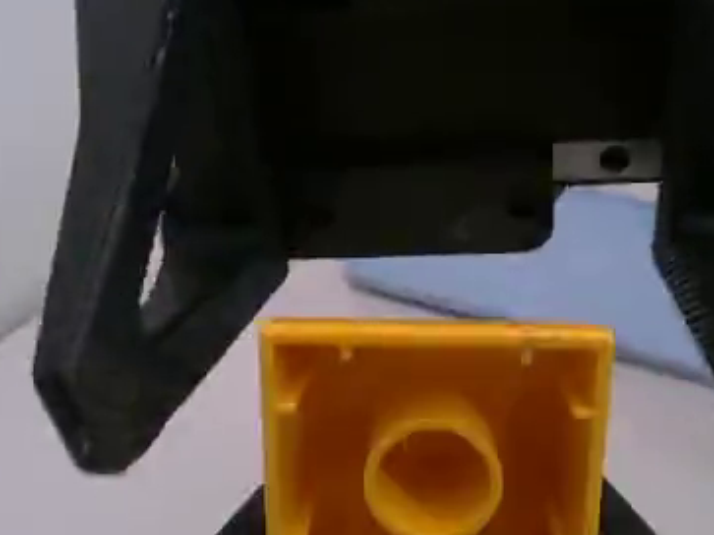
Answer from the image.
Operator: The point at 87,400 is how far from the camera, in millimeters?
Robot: approx. 74 mm
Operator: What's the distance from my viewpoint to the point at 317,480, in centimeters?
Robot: approx. 8.3 cm
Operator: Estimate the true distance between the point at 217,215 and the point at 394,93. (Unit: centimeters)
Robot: approx. 3.7 cm
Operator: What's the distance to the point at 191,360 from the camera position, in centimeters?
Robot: approx. 10.2 cm
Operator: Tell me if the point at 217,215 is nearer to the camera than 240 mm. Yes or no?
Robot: yes
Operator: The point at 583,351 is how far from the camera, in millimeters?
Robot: approx. 73 mm
